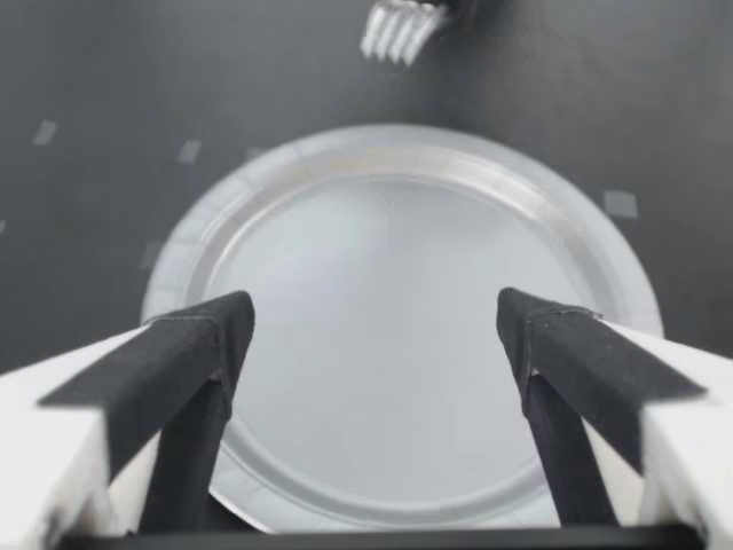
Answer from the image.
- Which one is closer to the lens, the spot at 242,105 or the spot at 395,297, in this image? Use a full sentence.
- In this photo, of the spot at 242,105 and the spot at 395,297, the one closer to the camera is the spot at 395,297.
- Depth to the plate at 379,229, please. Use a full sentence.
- The distance between the camera and the plate at 379,229 comes out to 41.6 centimetres.
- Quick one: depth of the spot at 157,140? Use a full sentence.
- Along the camera's viewing axis, the spot at 157,140 is 45.6 centimetres out.
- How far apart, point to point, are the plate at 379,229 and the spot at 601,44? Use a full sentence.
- The 3D distance between the plate at 379,229 and the spot at 601,44 comes to 24.8 centimetres.
